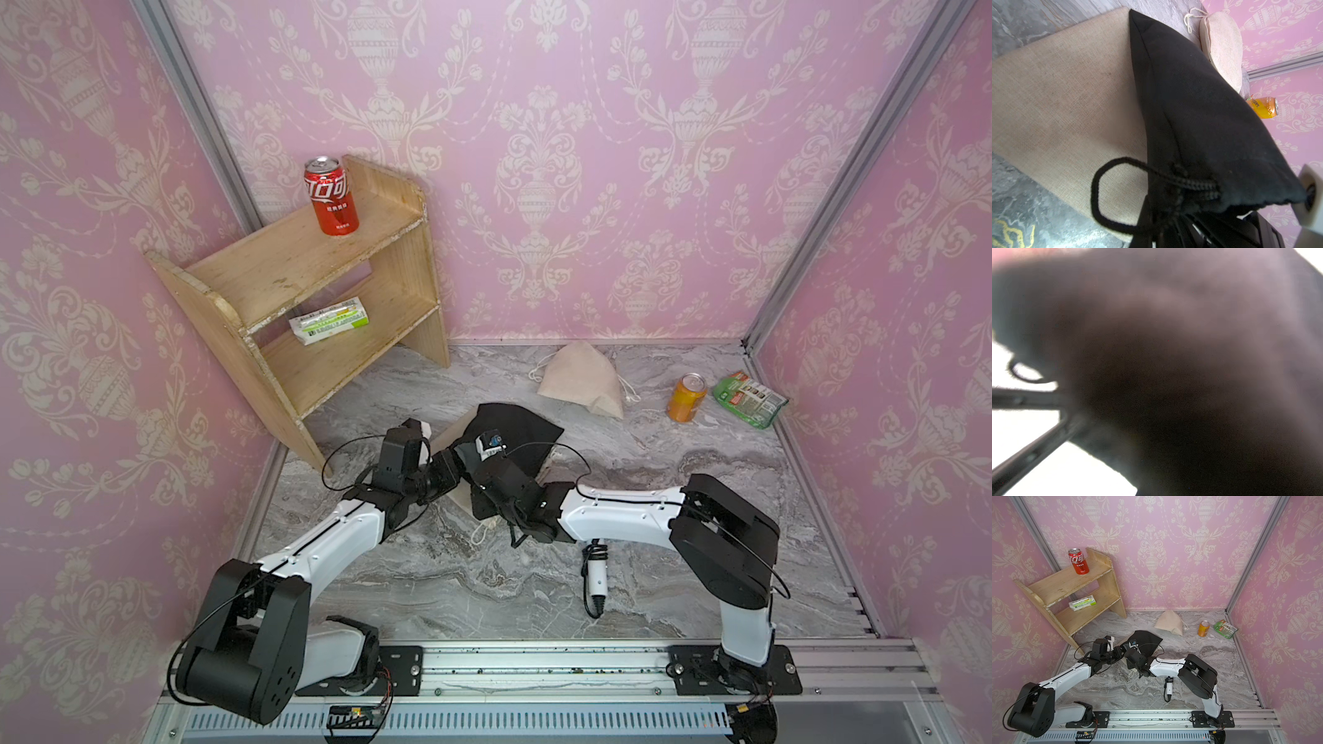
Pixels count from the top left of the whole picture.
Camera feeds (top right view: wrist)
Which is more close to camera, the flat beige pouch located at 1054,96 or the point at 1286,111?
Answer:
flat beige pouch located at 1054,96
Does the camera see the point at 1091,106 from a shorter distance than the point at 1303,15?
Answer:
yes
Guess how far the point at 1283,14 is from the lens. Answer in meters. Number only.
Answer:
0.442
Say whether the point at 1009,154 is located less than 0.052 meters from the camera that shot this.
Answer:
no
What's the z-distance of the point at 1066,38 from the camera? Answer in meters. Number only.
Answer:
0.146
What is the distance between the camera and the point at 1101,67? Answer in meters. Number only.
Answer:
0.171
